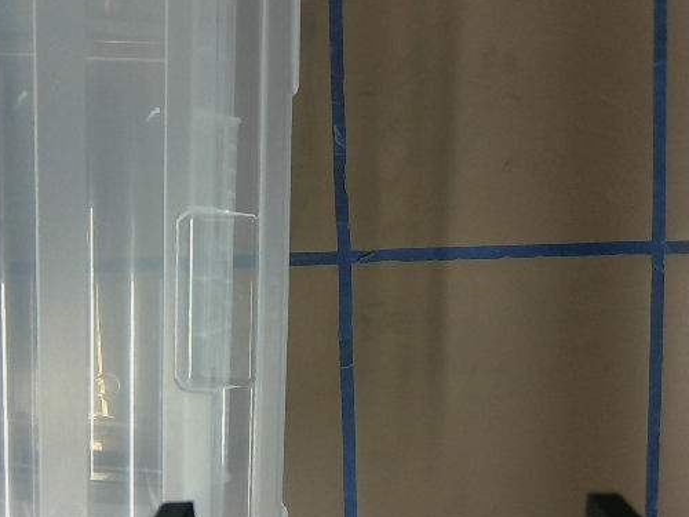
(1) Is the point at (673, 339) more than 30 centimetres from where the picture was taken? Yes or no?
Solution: Yes.
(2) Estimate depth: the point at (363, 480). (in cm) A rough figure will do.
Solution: 49
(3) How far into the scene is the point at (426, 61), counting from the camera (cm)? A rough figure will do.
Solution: 47
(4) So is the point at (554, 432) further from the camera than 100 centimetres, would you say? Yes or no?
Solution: No.
